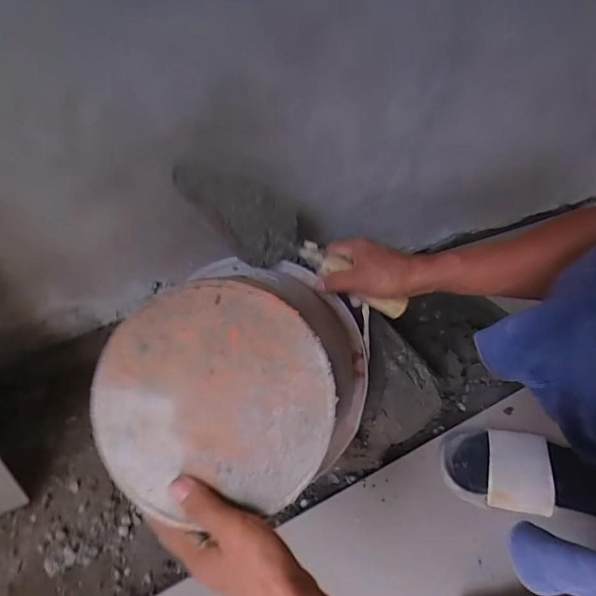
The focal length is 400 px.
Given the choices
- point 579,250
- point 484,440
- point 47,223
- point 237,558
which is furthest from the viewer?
point 484,440

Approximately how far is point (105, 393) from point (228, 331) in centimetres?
10.9

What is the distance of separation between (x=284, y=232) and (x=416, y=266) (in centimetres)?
16.5

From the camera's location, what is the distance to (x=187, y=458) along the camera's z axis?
11.96 inches

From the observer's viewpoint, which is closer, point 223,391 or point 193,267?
point 223,391

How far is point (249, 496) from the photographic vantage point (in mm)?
300

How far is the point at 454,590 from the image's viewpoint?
0.466 meters

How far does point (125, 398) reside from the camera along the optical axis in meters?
0.312

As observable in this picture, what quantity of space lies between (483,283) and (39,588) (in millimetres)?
600

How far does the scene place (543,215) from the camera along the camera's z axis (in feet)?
3.396

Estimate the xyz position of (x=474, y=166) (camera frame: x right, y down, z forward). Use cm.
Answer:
(34.7, -25.9, 78.9)

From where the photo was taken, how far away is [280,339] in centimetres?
31.2

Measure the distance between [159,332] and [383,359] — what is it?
0.312 meters

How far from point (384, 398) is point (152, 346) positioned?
32.2 centimetres

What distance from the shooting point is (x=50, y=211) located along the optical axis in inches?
19.63

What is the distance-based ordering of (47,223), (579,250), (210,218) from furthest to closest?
(47,223)
(210,218)
(579,250)

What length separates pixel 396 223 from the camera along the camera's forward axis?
78.0 cm

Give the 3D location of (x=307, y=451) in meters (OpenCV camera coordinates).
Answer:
(0.007, 0.116, 0.304)

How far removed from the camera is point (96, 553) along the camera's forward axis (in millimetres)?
482

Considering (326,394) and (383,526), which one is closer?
(326,394)

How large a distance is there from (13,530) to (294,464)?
1.398 ft

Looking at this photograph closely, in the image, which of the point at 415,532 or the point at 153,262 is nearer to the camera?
the point at 415,532

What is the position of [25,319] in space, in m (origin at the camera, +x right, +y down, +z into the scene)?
(-0.357, 0.028, 0.524)
